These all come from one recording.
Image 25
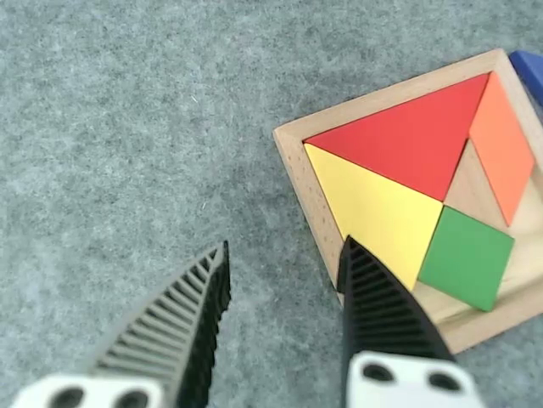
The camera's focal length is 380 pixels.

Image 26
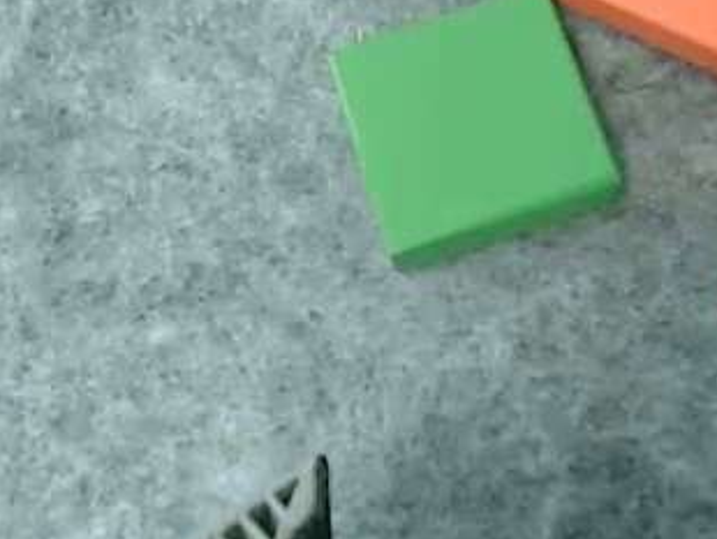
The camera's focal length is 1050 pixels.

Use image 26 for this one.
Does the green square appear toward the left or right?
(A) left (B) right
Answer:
B
